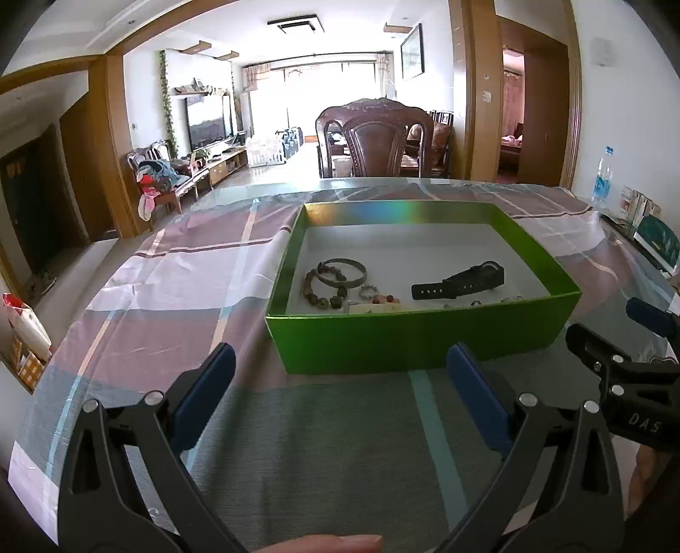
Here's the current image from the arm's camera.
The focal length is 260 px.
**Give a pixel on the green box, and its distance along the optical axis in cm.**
(407, 340), 18.0 cm

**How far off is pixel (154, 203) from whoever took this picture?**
about 229.3 cm

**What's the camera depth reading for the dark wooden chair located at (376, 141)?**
about 89.3 cm

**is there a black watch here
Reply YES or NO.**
YES

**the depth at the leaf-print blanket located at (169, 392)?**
leaf-print blanket not visible

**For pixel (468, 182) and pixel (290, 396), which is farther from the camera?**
pixel (468, 182)

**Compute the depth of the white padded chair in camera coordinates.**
can't see any white padded chair

